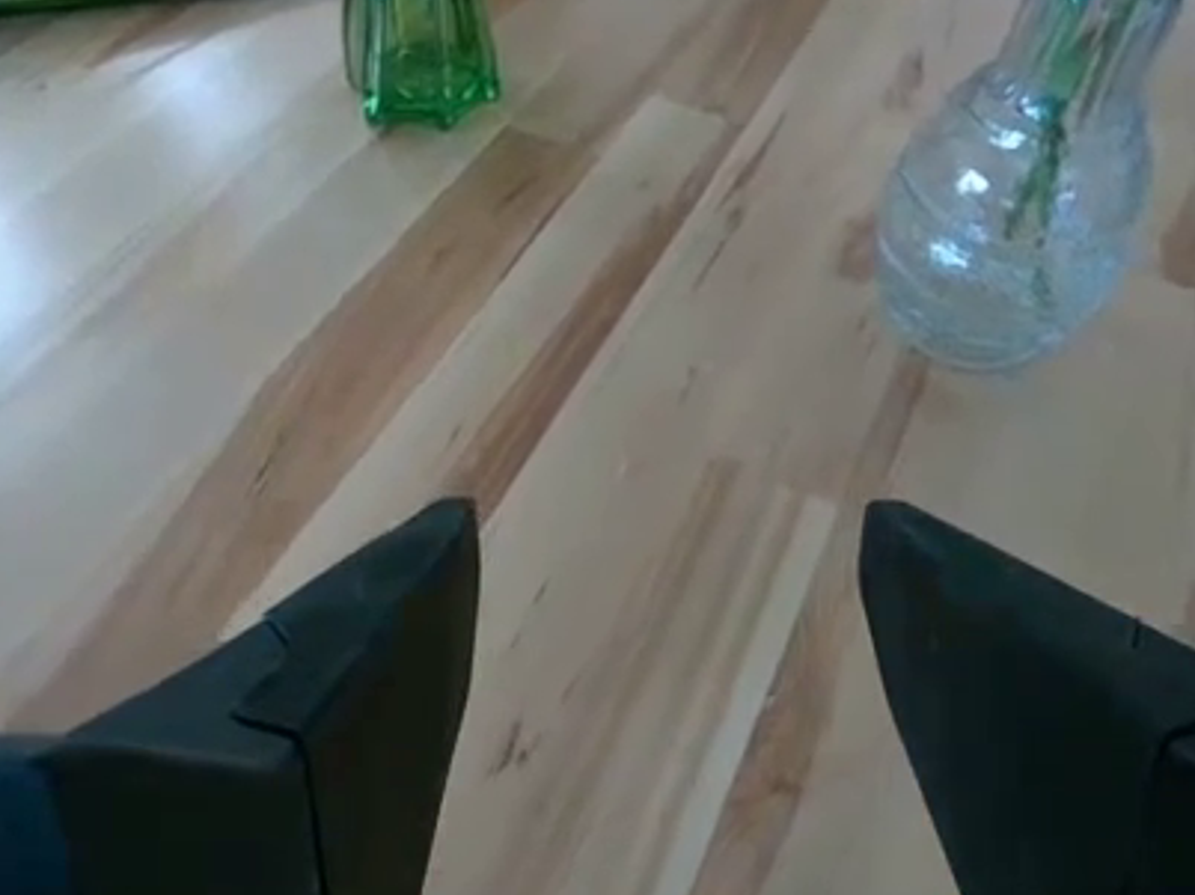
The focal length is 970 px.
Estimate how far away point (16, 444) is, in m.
0.291
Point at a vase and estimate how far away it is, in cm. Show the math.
Pixel: (1015, 197)
Edge pixels: (956, 92), (1148, 164)
Size in pixels = √((1148 - 956)² + (164 - 92)²) = 205 px
Actual size ≈ 5.6 cm
Distance from the camera = focal length × actual size / size in pixels = 970 × 5.6 / 205 = 26.5 cm
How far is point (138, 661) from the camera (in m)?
0.247
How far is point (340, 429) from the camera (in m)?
0.297
